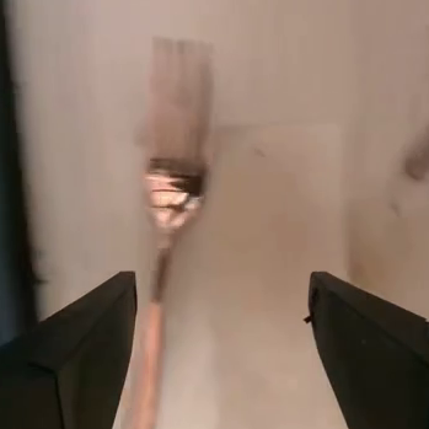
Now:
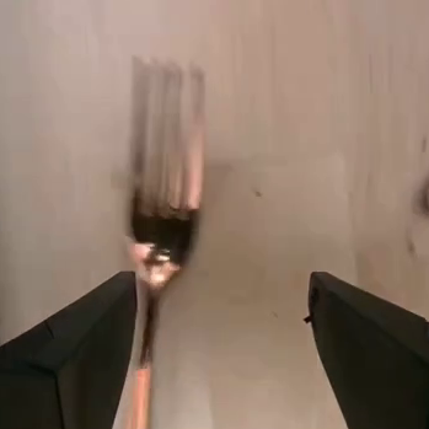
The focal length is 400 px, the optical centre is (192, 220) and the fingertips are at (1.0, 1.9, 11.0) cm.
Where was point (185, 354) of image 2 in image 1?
[193, 299]
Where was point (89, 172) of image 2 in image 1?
[117, 133]
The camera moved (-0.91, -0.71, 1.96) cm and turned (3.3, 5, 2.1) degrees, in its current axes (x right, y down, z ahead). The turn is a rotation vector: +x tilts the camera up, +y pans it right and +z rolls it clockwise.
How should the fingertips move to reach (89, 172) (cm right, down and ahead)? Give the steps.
In image 1: (117, 133)
Lens distortion: small
With the camera's turn undone = (117, 133) rotated by (-3.3, -5, -2.1) degrees = (78, 159)
Disparity in y = 159 - 172 = -13 px
Pixels from centre = 159 - 220 = -61 px
Depth = (focal length * move down - pixels from centre * move ahead) / disparity = (400 * (-0.71) - (-61) * 1.96) / (-13) = (-284 - (-119.56)) / (-13) = -164.44 / (-13) = 12.6 cm
Right of the camera = (x - centre x) * depth / focal length = (89 - 192) * 12.6 / 400 = -3.2 cm
Down from the camera = (y - centre y) * depth / focal length = (172 - 220) * 12.6 / 400 = -1.5 cm
From the fingertips = (right, down, depth) - fingertips = (-3.2, -1.5, 12.6) - (1.0, 1.9, 11.0) = (-4.2, -3.4, 1.6) cm
Would closing now pinch that exact spot? no
